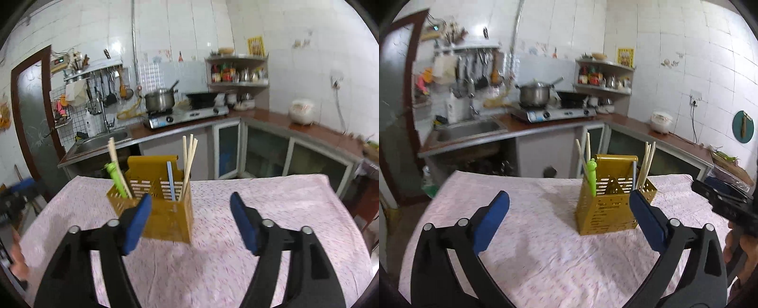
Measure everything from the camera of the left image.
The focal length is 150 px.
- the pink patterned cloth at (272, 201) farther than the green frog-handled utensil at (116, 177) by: 3.0 in
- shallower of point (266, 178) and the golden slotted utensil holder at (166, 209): the golden slotted utensil holder at (166, 209)
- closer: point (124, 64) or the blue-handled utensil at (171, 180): the blue-handled utensil at (171, 180)
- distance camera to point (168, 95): 42.3 in
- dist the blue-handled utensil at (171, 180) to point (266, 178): 12.8 in
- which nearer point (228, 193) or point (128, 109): point (228, 193)
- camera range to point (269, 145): 43.4 in
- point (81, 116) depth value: 42.9 in
